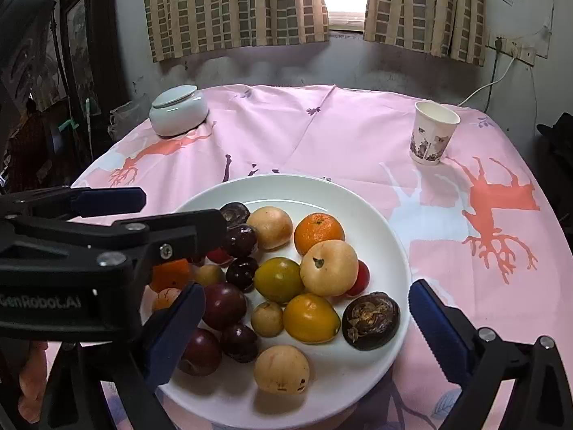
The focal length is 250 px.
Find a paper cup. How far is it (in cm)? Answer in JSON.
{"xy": [436, 122], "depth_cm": 29.0}
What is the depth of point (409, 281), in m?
0.184
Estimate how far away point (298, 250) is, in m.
0.225
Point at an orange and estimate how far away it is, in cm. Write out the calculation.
Position in the image: (317, 228)
Endpoints: (294, 239), (338, 222)
Size in pixels = √((338 − 294)² + (239 − 222)²) = 47 px
True size ≈ 4.3 cm
Depth = focal length × true size / size in pixels = 250 × 4.3 / 47 = 22.9 cm
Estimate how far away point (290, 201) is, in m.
0.280
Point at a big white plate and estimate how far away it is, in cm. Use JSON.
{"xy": [344, 373], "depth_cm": 15.8}
